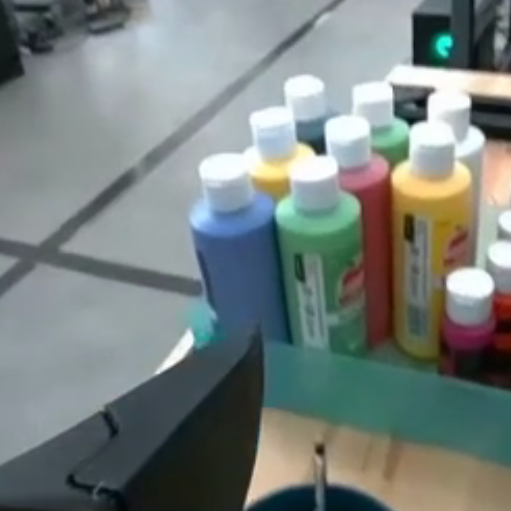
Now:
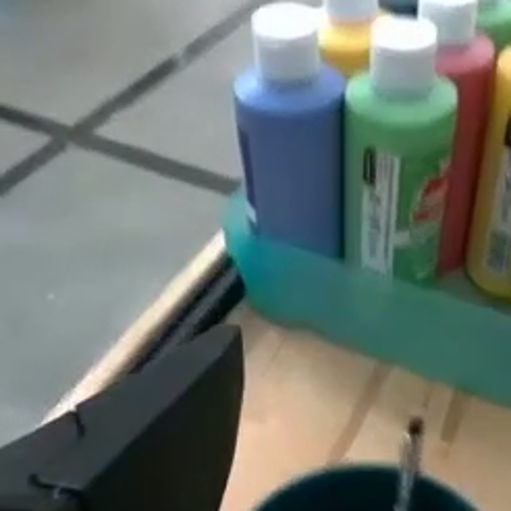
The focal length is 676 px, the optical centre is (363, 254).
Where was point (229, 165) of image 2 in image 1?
[192, 269]
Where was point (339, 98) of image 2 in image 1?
[271, 218]
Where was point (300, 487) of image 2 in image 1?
[257, 507]
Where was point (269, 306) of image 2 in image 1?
hidden
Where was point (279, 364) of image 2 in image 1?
hidden
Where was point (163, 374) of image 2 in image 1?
on the gripper
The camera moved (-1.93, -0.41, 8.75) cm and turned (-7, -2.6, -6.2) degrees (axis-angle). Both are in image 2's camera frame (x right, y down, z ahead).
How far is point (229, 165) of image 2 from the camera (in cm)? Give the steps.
Same point in image 1: (192, 269)
Lens distortion: small
With the camera's turn undone = (192, 269) rotated by (7, 2.6, 6.2) degrees = (227, 170)
Shift in y = 170 - 165 = 5 px, too small to triangulate
Depth by eye ≈ 186.5 cm
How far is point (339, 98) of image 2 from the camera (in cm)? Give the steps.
Same point in image 1: (271, 218)
Lens distortion: small
With the camera's turn undone = (271, 218) rotated by (7, 2.6, 6.2) degrees = (310, 127)
Shift in x = 310 - 339 = -29 px
Pixels from centre = 310 - 363 = -53 px
Depth = (focal length * move right - pixels from centre * move ahead) / shift = (676 * (-1.93) - (-53) * 8.75) / (-29) = (-1304.68 - (-463.75)) / (-29) = -840.93 / (-29) = 29.0 cm
